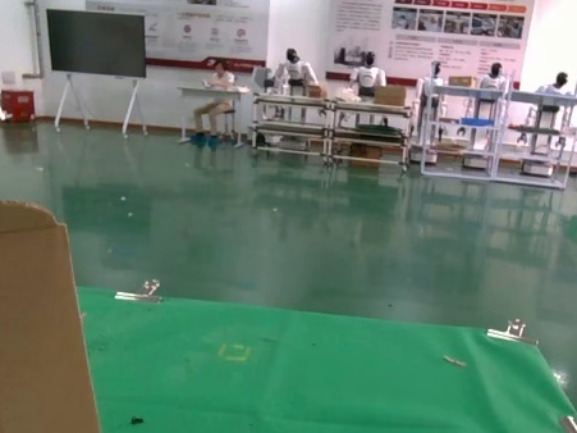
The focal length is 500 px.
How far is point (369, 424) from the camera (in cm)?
54.4
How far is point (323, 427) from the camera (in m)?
0.533
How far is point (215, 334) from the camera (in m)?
0.718
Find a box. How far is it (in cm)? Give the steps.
Location: (388, 95)
Edge pixels: (374, 96), (406, 96)
Size in the image = 406 − 374 = 32 px
True size ≈ 39.8 cm
Distance from the camera = focal length × true size ÷ size in the image = 500 × 39.8 ÷ 32 = 621.9 cm
